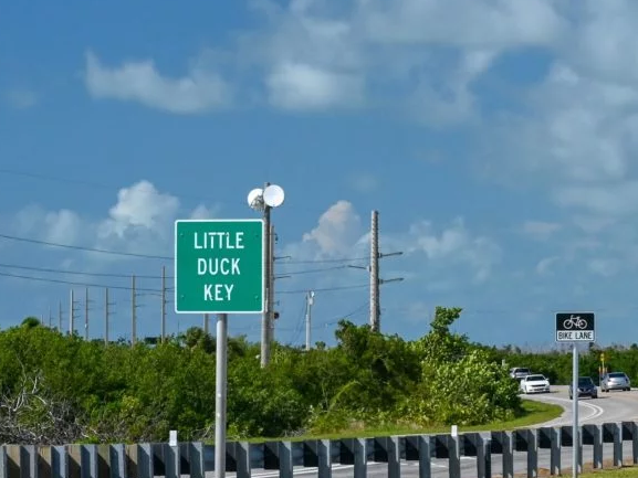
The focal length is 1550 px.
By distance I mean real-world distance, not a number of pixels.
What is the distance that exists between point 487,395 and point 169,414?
1459cm

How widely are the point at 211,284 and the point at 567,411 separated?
146ft

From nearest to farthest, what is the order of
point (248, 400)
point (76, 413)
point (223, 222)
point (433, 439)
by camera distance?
point (223, 222) → point (433, 439) → point (76, 413) → point (248, 400)

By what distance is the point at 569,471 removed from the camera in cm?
2670

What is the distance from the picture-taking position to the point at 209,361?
46512mm

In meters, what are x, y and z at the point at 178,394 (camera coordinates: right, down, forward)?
(-3.83, 4.26, 42.68)

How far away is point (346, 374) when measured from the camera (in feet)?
179

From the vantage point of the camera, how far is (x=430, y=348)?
55462 millimetres

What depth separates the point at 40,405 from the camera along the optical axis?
122 feet

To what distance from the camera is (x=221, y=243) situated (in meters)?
16.8

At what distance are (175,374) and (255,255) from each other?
27.2 meters

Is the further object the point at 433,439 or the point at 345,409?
the point at 345,409

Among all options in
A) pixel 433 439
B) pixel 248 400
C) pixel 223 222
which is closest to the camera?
pixel 223 222

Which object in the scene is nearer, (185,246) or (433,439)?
(185,246)

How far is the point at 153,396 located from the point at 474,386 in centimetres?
1450

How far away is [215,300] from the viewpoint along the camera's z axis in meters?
16.7

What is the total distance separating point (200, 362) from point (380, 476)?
68.8 feet

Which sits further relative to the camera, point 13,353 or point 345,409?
point 345,409

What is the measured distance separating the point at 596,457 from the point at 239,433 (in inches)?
771

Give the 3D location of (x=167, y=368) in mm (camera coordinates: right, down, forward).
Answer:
(-4255, 3641, 44002)

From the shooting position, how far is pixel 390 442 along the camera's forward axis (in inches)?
836

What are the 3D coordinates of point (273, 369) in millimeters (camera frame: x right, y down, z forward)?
(-1517, 4385, 52314)

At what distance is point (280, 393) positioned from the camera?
157ft
